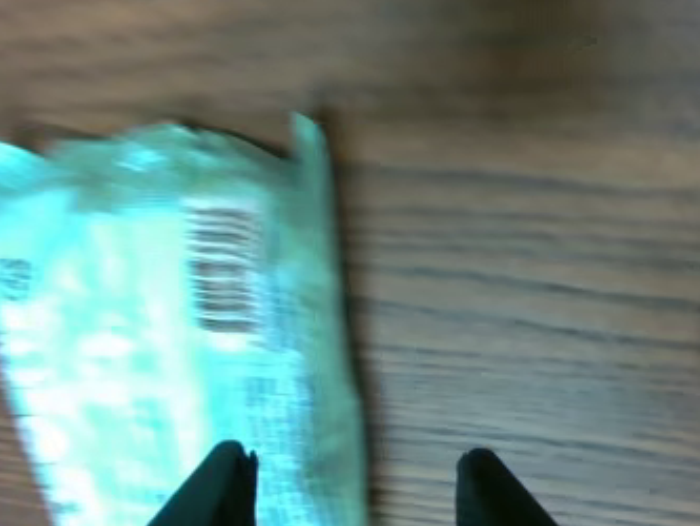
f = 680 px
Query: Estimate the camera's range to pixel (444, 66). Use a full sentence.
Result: The distance between the lens and pixel (444, 66) is 12.4 centimetres.
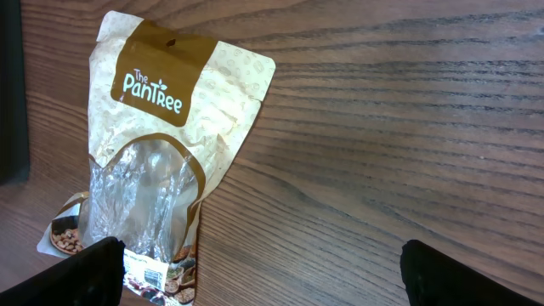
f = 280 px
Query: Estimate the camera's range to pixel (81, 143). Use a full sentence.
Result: The distance between the lens and pixel (81, 143) is 27.9 centimetres.
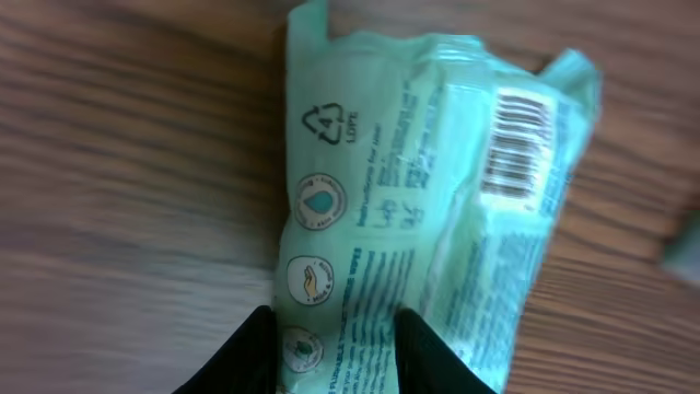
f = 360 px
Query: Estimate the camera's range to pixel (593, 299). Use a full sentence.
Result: The distance between the lens and pixel (593, 299) is 13.3 centimetres.
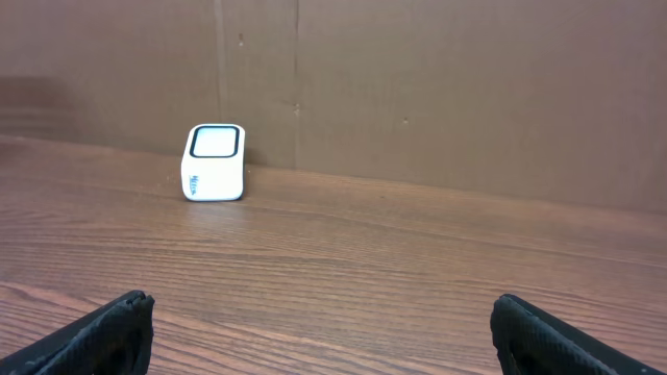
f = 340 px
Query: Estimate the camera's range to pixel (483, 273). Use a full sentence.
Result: The distance between the lens and pixel (483, 273) is 40.4 centimetres.
